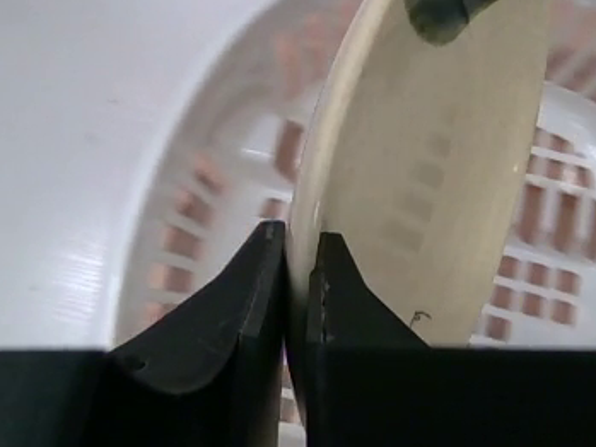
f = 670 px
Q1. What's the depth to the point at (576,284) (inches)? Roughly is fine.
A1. 19 in.

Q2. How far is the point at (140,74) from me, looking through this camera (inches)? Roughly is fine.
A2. 20 in.

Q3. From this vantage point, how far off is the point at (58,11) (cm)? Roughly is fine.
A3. 52 cm.

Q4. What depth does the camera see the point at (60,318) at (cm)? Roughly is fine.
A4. 49 cm.

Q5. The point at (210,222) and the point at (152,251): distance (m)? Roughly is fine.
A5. 0.09 m.

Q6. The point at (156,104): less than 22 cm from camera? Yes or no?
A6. No.

